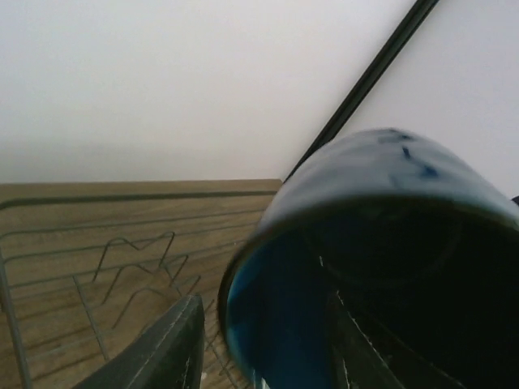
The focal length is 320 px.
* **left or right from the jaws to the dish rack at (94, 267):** Left.
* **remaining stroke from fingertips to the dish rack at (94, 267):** 243 mm.
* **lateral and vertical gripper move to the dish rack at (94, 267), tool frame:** Left: 207 mm and down: 169 mm.
